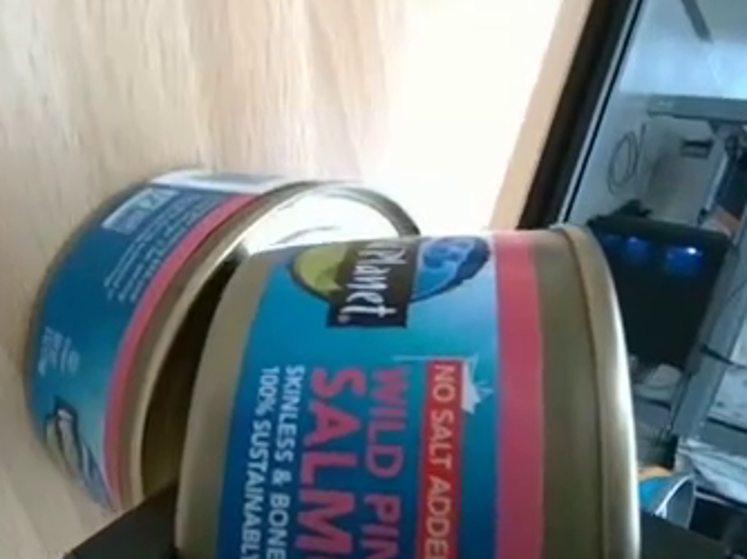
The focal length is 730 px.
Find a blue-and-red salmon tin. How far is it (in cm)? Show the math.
Pixel: (408, 513)
Endpoints: (180, 503), (636, 503)
Span in the image = 636 - 180 = 456 px
Actual span ~ 4.8 cm
Depth = focal length * actual span / span in the image = 730 * 4.8 / 456 = 7.7 cm
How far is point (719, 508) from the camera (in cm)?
319.8
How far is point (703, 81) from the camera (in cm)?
313.3
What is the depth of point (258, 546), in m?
0.078
